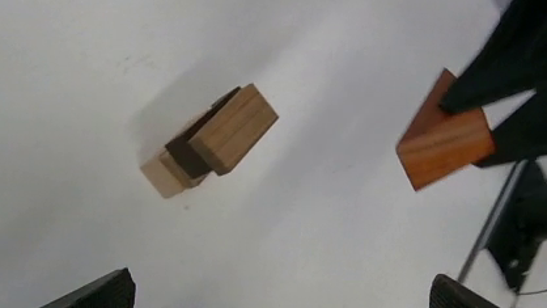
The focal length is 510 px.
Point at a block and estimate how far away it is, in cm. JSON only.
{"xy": [441, 142], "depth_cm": 22.6}
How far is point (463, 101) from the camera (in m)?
0.216
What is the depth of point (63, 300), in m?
0.118
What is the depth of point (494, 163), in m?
0.237
